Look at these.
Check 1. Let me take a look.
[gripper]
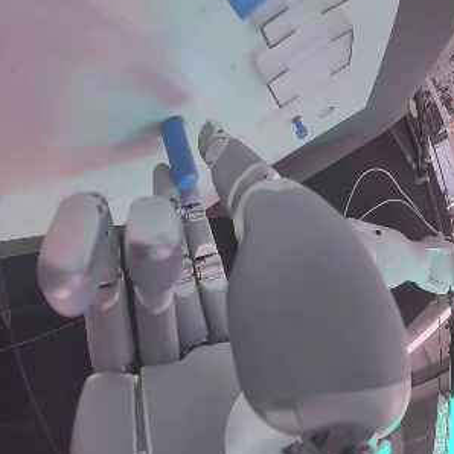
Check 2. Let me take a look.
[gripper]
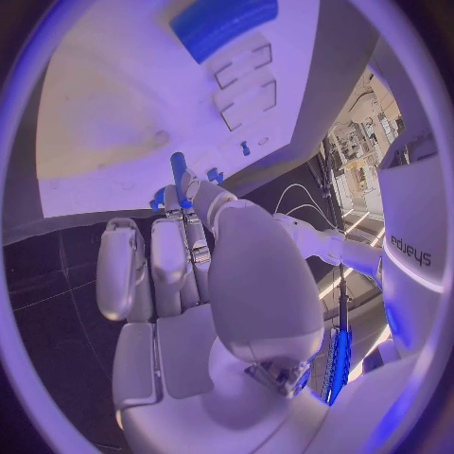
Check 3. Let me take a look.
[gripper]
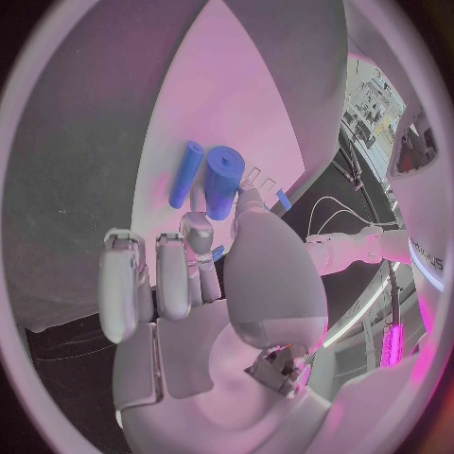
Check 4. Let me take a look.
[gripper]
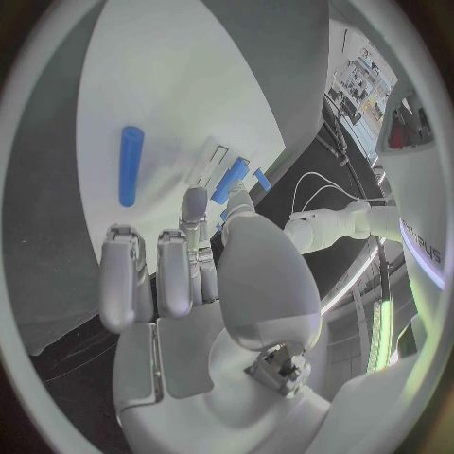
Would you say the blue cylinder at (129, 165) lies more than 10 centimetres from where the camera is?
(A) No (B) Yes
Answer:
A
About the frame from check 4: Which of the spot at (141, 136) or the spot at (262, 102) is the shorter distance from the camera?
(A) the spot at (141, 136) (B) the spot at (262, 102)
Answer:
A
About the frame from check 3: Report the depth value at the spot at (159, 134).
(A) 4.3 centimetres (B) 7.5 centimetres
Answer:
B
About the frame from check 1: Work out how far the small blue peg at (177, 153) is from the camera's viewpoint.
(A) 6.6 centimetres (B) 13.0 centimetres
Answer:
B
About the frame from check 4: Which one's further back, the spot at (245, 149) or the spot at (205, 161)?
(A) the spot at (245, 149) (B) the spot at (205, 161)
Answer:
A
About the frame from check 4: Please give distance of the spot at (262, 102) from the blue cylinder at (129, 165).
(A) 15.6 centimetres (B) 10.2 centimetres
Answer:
A
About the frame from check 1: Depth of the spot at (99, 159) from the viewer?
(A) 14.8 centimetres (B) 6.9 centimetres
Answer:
A
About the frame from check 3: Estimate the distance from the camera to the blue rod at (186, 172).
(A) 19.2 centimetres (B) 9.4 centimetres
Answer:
B
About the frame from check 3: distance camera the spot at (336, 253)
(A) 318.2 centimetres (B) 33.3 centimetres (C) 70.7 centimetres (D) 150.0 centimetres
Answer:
B
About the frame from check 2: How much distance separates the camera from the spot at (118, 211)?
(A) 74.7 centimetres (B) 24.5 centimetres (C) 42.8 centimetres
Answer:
B
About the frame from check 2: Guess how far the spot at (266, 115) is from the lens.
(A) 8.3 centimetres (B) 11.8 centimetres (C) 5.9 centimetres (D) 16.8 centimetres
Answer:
D
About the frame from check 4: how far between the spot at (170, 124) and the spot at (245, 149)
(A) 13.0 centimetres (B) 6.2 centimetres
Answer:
A
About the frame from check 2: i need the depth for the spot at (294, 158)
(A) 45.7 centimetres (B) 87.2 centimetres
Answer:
A
